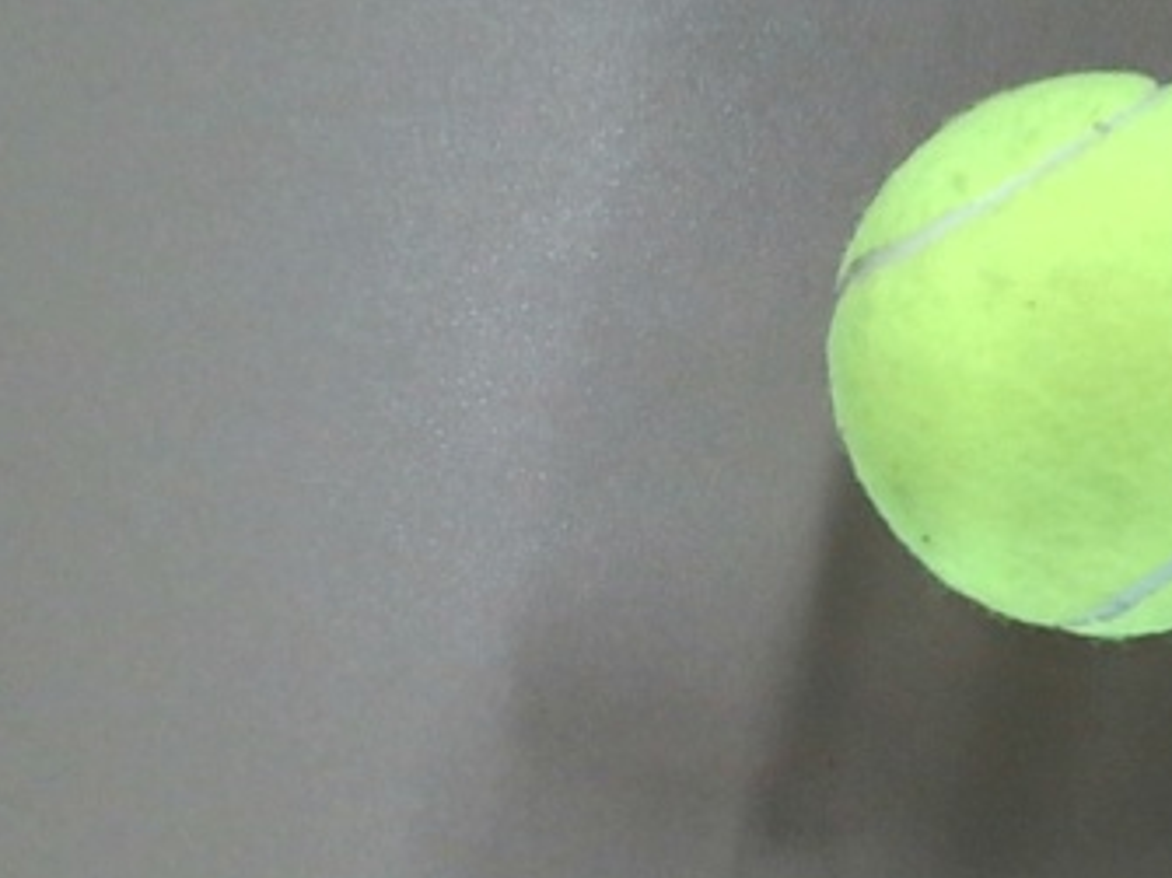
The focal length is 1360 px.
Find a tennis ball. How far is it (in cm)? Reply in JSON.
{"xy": [1114, 327], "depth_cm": 14.3}
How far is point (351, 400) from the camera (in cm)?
19.5
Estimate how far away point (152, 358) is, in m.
0.195
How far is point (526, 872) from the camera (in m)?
0.201
